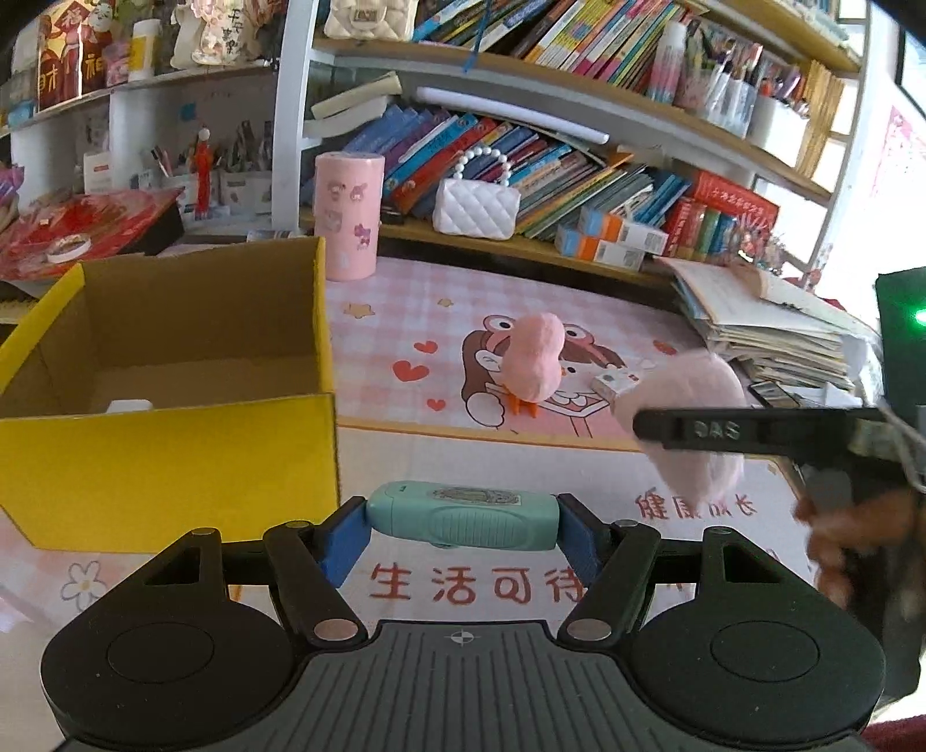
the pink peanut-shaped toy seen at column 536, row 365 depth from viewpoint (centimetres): 35.6
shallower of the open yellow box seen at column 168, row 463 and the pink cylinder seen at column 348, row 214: open yellow box
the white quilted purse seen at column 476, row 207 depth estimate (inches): 23.7
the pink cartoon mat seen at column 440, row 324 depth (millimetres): 485
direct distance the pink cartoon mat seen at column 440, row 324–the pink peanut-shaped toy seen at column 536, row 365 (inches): 6.5
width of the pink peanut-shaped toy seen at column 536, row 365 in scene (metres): 0.054
